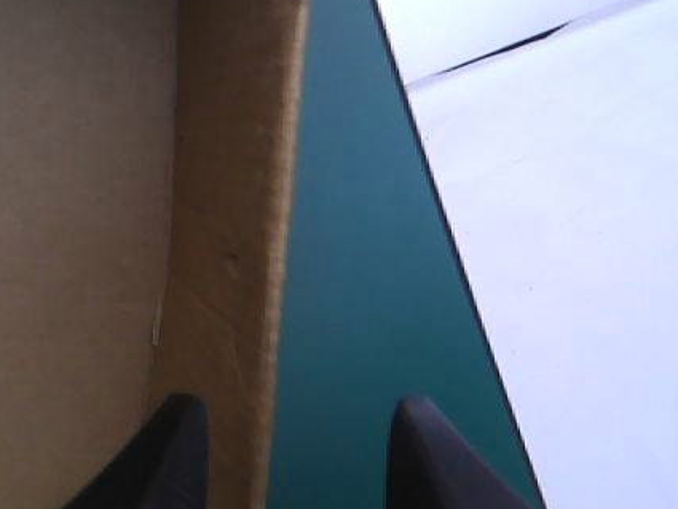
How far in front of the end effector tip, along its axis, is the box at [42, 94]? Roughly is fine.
Roughly 13 cm.

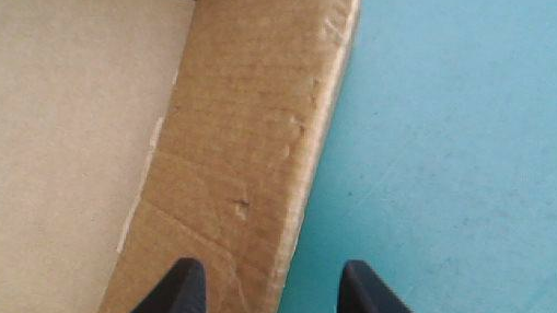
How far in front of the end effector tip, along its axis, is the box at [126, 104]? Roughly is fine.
Roughly 15 cm.

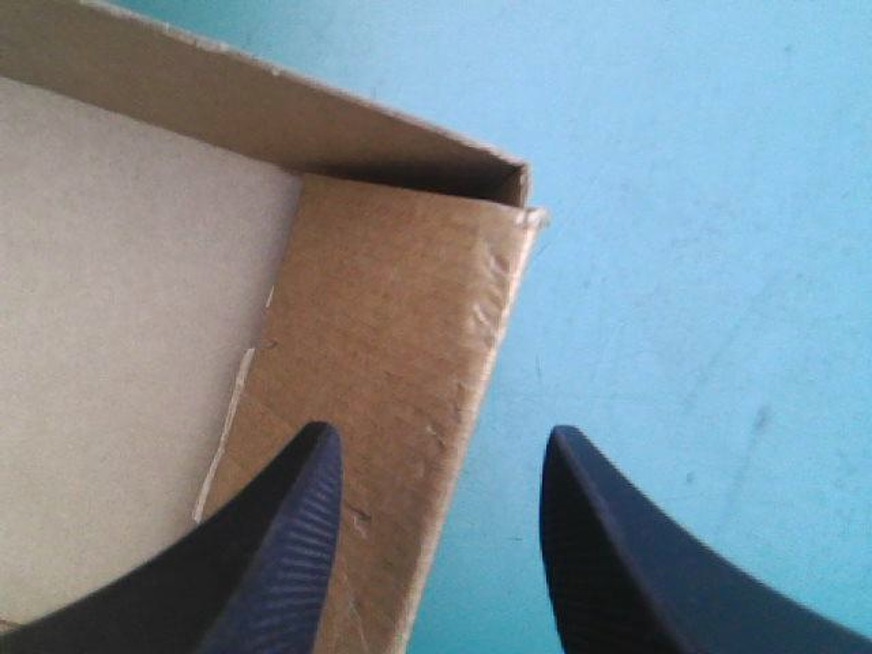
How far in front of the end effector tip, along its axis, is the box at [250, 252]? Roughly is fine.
Roughly 12 cm.

